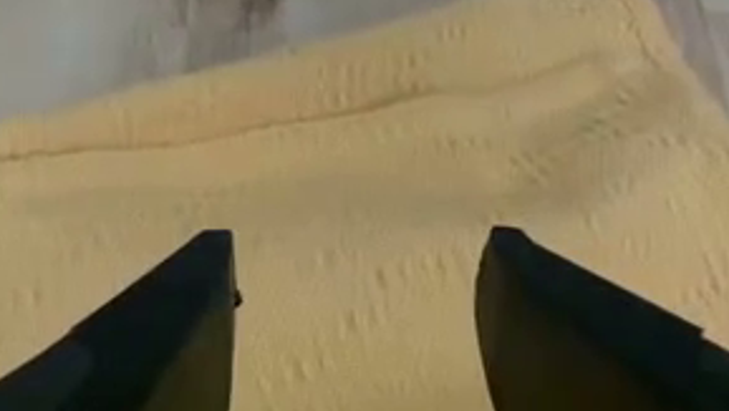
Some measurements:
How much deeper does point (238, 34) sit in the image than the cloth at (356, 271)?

Close to 1.7 in.

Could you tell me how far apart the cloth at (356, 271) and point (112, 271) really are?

Around 3.1 in.

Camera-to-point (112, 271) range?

It's roughly 9.6 in from the lens.

